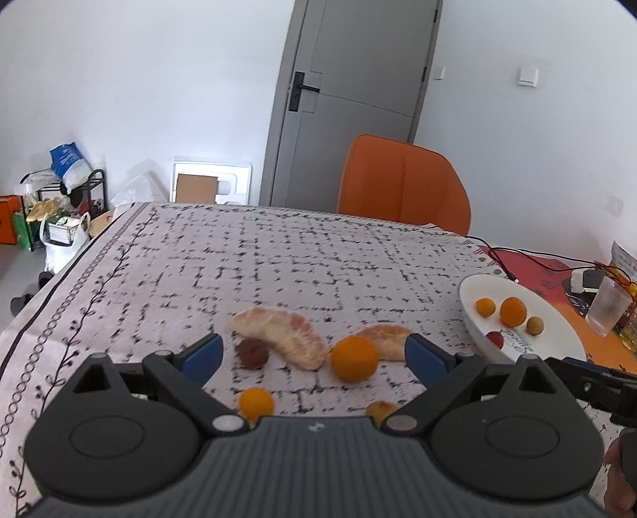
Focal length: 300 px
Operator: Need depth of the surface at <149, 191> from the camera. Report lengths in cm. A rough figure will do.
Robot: 136 centimetres, roughly.
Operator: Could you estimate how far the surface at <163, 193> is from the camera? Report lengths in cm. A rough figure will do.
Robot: Looks like 156 centimetres.
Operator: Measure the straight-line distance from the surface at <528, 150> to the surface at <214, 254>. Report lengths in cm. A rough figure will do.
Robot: I'd say 114 centimetres.
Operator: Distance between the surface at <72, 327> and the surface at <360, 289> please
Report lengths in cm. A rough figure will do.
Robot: 31 centimetres
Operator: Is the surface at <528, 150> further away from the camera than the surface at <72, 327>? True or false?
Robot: true
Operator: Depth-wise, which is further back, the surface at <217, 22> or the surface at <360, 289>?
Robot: the surface at <217, 22>
